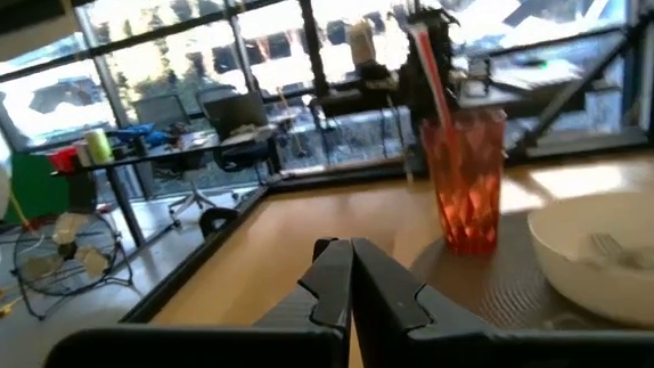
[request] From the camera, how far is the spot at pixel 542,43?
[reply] About 302 centimetres
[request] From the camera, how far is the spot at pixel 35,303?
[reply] About 244 centimetres
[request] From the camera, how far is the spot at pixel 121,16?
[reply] About 350 centimetres
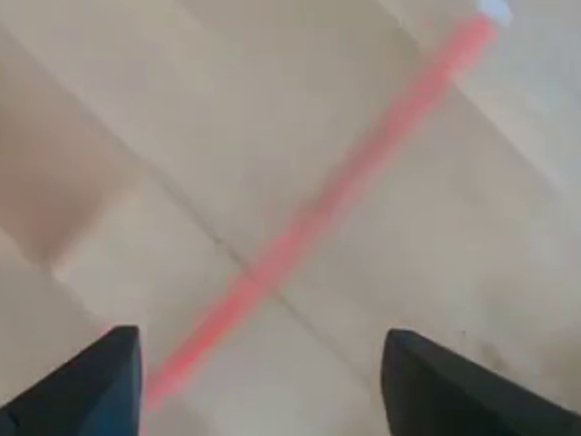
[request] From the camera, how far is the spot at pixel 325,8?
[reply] About 23 centimetres
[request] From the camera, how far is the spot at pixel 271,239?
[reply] About 22 centimetres
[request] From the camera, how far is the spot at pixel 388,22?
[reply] About 23 centimetres
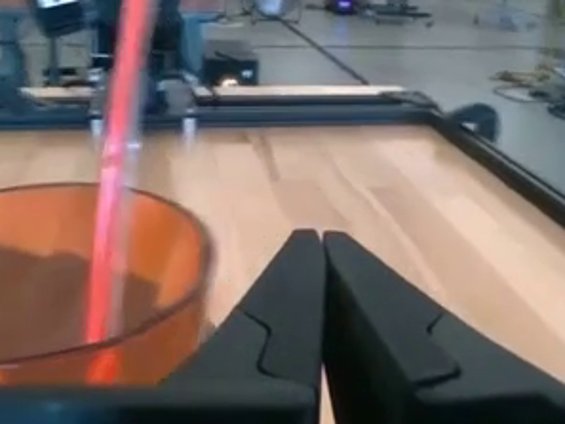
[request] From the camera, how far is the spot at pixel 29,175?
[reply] About 59 centimetres
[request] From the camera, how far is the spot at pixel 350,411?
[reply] About 9 centimetres
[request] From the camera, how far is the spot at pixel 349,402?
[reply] About 9 centimetres
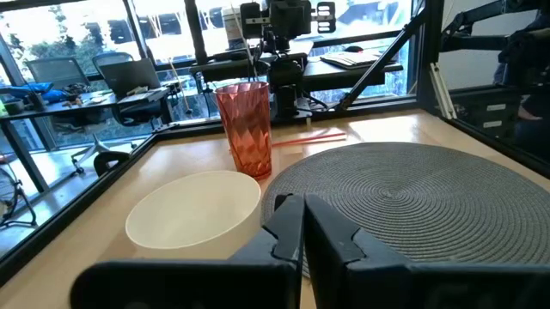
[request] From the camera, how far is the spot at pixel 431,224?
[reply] About 33 centimetres
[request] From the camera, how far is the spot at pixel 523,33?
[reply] About 67 centimetres
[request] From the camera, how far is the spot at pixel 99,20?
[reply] About 301 centimetres
